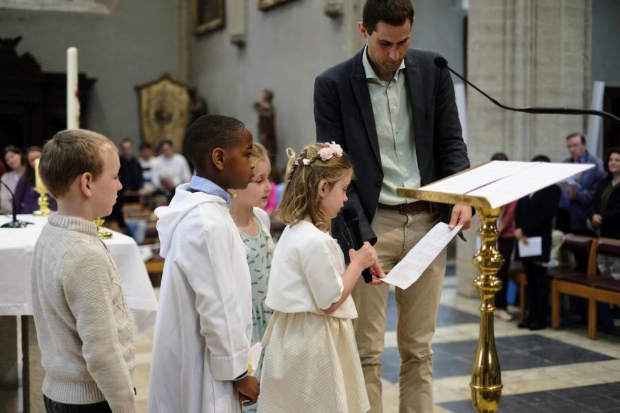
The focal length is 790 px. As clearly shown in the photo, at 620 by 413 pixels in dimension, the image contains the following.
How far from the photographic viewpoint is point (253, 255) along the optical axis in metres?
3.38

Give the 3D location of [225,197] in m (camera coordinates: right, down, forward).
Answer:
(-0.25, -0.03, 2.31)

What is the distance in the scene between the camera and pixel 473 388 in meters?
2.45

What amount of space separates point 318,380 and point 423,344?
51cm

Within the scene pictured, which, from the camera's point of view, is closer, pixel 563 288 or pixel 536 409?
pixel 536 409

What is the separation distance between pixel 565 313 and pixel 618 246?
45.7 inches

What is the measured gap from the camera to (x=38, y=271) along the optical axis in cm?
219

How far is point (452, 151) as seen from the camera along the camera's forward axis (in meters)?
3.13

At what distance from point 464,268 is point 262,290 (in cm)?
507

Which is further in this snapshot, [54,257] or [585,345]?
[585,345]

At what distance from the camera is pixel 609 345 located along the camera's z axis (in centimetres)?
597

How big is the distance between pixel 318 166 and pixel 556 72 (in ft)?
18.3

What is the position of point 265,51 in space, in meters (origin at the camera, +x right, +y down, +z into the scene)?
(-0.75, -2.59, 13.20)

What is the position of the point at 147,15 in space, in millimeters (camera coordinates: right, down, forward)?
(-3301, -3889, 16000)

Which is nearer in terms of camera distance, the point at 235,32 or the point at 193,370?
the point at 193,370

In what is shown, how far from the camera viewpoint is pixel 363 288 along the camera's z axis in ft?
10.0

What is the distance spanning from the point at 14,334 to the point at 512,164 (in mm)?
3359

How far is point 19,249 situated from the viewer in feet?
10.8

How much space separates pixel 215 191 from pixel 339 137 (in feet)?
3.15

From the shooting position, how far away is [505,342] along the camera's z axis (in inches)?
241

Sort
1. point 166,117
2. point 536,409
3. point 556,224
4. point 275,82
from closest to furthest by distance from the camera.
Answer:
point 536,409 < point 556,224 < point 275,82 < point 166,117

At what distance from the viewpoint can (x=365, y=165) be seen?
303 centimetres

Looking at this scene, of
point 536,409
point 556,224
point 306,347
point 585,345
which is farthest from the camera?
point 556,224
